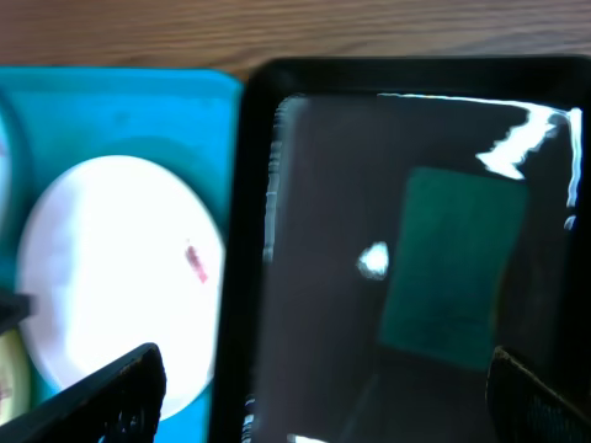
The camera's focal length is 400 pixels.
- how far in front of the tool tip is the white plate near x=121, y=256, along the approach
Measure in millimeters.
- 183 millimeters
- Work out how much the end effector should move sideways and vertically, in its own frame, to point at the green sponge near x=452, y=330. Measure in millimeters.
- right: 67 millimeters, down: 70 millimeters
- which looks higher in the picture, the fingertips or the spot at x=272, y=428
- the fingertips
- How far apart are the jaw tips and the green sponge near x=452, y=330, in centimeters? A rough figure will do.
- 14 centimeters
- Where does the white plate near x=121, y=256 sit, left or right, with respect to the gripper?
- left
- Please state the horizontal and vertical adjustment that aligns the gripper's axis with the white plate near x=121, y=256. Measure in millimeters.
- left: 151 millimeters, down: 76 millimeters
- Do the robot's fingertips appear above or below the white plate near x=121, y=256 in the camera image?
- below
